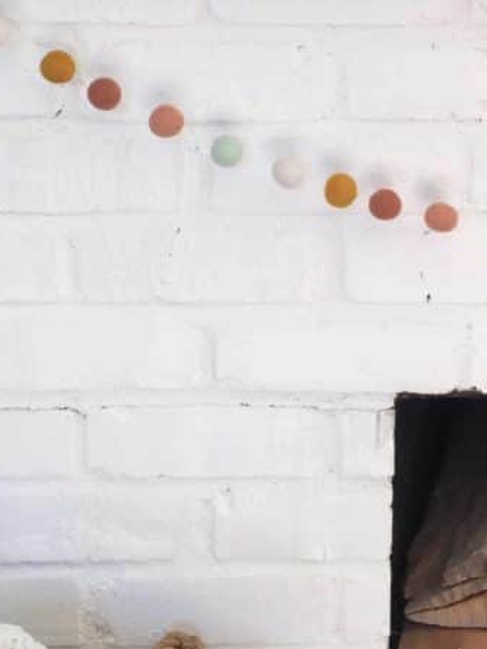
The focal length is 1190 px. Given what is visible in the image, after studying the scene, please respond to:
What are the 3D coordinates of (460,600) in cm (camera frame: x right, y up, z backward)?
(19, -23, -105)

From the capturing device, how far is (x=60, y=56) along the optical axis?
0.91 m

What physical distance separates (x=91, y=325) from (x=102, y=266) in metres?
0.05

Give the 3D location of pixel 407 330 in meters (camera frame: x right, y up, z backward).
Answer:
(0.14, 0.00, -0.99)

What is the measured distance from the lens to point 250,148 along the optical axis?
96cm

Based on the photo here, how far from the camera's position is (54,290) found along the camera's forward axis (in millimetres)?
1008

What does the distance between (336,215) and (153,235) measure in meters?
0.15

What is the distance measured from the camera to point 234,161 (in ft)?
3.06

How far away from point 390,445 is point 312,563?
0.13 meters

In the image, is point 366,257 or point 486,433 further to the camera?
point 486,433

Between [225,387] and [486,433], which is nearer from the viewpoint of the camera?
[225,387]

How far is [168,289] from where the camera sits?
1.00m

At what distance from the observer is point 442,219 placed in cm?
93

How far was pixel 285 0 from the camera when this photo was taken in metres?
0.93

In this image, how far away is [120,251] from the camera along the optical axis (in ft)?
3.26

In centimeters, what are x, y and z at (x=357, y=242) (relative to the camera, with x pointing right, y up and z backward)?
(9, 7, -98)

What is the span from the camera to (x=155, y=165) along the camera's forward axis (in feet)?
3.19

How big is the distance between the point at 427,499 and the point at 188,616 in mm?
302

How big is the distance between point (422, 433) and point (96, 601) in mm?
433

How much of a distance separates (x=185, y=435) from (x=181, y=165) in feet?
0.76

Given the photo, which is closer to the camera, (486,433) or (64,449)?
(64,449)
